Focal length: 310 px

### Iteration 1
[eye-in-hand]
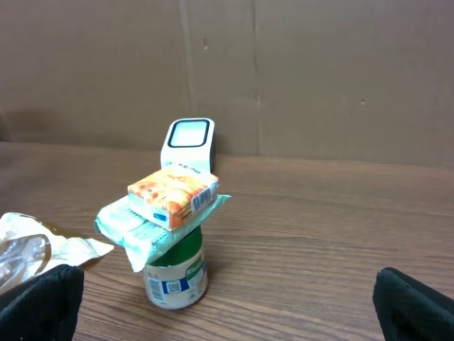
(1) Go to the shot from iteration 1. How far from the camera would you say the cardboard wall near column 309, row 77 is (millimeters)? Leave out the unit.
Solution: 557

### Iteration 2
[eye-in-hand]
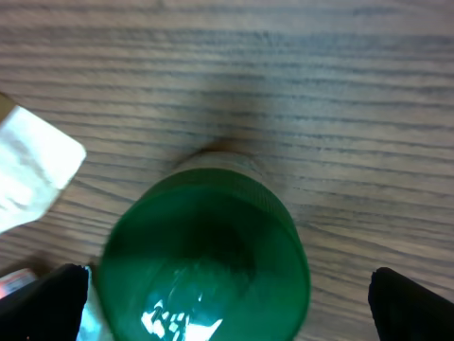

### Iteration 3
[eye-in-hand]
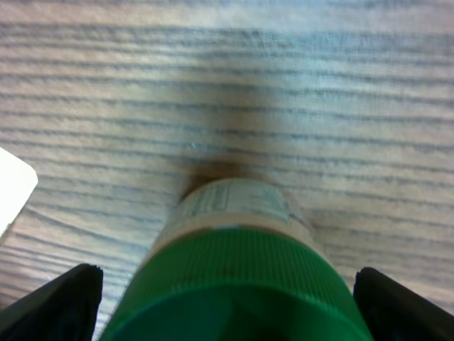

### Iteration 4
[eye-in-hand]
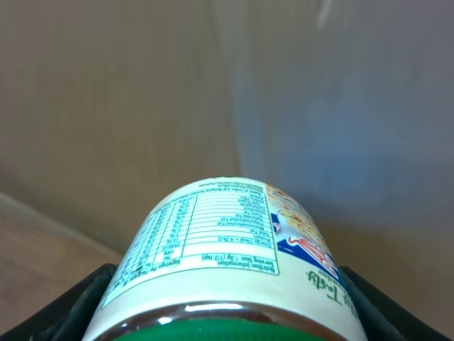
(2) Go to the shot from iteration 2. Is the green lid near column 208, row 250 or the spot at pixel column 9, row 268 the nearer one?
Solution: green lid near column 208, row 250
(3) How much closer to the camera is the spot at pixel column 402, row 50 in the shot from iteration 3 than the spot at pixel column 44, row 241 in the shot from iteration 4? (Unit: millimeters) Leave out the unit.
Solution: 234
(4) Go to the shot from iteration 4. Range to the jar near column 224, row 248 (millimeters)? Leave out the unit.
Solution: 70
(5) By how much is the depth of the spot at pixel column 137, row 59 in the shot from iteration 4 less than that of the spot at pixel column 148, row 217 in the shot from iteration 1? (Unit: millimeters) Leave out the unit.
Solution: 101
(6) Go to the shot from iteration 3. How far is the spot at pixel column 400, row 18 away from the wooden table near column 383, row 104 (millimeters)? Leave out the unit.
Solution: 35
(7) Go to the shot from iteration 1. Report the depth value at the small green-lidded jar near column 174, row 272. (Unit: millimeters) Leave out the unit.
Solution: 290
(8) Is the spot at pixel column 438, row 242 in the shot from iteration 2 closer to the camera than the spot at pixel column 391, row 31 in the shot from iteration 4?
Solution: No
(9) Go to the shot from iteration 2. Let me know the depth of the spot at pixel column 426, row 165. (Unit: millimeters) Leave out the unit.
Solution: 166
